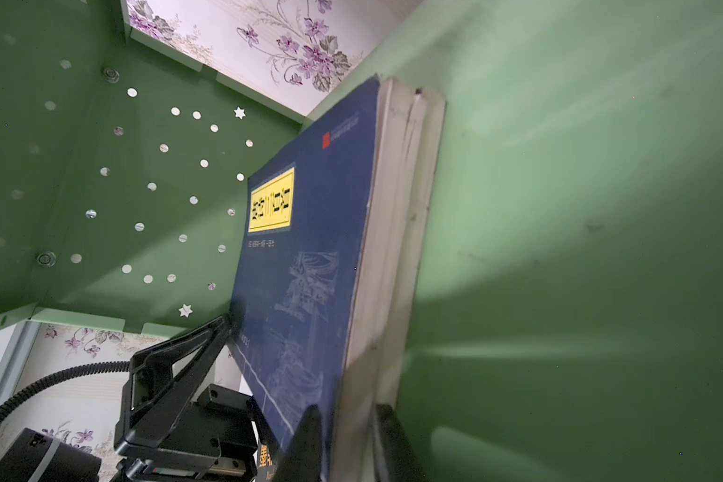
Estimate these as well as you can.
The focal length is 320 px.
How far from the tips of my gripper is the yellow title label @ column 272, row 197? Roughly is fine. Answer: Approximately 5 in.
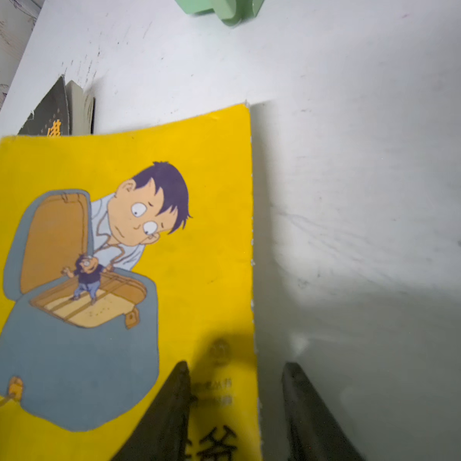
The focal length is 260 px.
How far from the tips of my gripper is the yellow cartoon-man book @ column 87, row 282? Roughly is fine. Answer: Approximately 4 in.
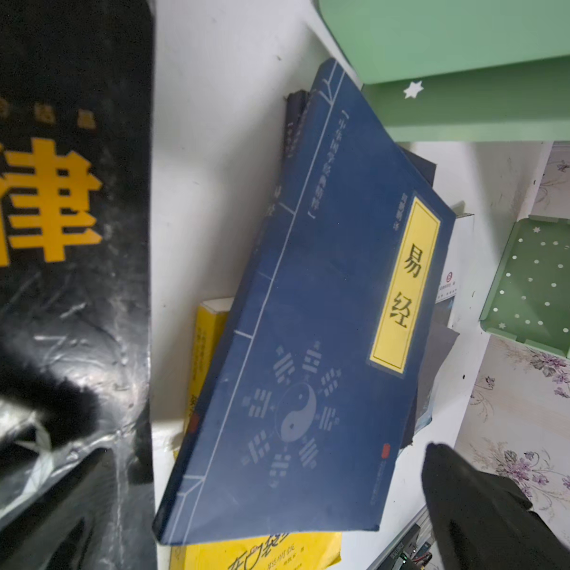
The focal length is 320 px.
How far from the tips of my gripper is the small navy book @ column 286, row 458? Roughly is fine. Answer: Approximately 2 in.
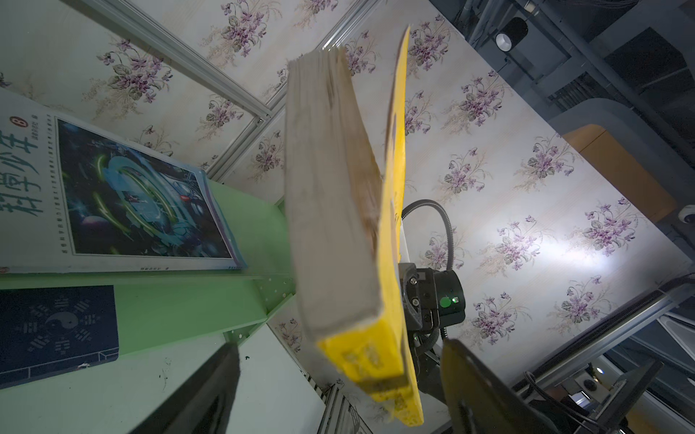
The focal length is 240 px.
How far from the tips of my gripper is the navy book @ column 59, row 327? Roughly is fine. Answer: Approximately 13 in.
